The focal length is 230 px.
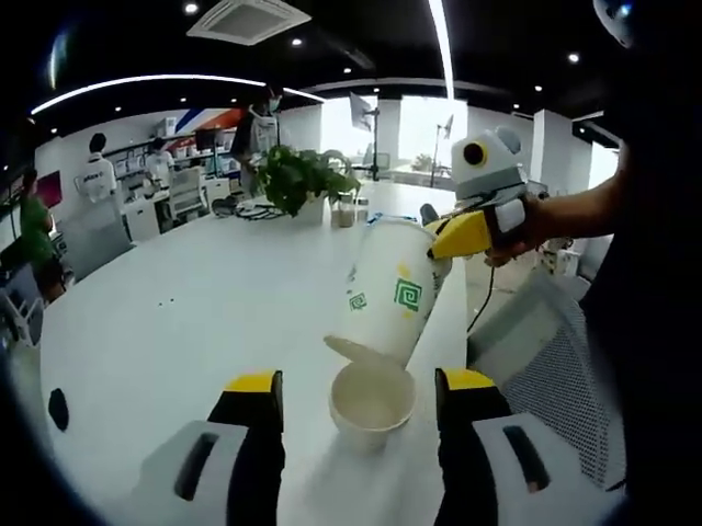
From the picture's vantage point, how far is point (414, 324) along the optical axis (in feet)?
0.413

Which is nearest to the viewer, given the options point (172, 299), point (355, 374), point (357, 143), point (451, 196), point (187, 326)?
point (355, 374)

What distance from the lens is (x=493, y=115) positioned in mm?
3959

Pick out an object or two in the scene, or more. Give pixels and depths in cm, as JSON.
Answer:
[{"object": "tilted paper cup", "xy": [395, 289], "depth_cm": 12.8}]

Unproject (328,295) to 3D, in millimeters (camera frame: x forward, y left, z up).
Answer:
(472, 58, -67)

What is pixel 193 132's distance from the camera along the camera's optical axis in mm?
3820

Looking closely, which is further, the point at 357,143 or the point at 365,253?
the point at 357,143

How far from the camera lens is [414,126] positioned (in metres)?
4.759

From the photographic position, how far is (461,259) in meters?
0.641

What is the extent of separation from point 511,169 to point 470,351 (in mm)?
302

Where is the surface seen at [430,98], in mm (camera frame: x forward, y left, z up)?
(4286, -1753, 3900)

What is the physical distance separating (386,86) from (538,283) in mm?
5997

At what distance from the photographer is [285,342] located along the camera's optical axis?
348mm

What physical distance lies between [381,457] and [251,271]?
0.499 meters

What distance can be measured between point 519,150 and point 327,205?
0.931 metres

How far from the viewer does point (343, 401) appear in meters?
0.170

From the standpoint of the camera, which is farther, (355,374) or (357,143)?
(357,143)

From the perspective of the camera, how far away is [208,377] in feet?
0.860
